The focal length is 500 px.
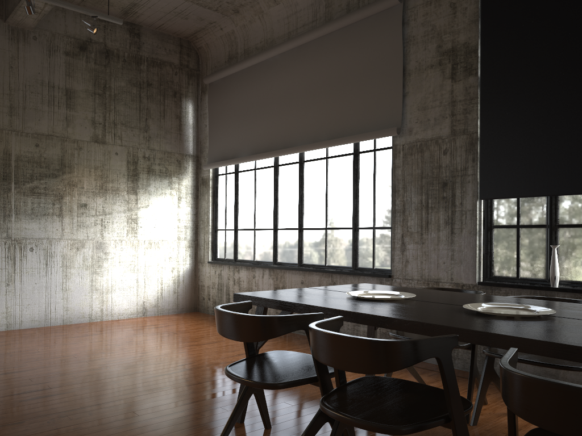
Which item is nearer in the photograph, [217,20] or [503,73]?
[503,73]

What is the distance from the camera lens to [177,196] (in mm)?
9544

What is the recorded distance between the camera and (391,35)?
6.33 meters

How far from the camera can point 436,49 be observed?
5.90 meters

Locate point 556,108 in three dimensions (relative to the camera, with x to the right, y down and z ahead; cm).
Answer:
(258, -123, 491)

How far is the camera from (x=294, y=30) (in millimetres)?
7806

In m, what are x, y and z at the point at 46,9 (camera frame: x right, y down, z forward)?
(-3.47, -3.19, 7.16)

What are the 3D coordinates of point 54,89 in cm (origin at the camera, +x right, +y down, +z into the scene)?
(-380, -233, 809)

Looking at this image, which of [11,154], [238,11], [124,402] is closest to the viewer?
[124,402]

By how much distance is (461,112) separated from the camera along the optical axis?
5642 millimetres

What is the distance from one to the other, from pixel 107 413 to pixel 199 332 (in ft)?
11.5

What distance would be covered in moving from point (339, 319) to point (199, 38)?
8098 millimetres

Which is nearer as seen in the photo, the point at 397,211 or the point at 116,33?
the point at 397,211

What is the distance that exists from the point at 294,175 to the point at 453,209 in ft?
9.53

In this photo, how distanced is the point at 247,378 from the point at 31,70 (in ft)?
23.0

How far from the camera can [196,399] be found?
4.48 m

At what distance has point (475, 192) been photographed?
5507 millimetres

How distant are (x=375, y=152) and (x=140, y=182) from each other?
14.8 feet

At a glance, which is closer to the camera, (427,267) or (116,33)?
(427,267)

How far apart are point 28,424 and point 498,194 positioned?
190 inches

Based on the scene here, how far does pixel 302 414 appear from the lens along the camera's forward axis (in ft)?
13.6

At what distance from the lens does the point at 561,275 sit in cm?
493

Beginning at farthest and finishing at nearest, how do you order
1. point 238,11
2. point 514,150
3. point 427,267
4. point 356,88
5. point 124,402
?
point 238,11 → point 356,88 → point 427,267 → point 514,150 → point 124,402
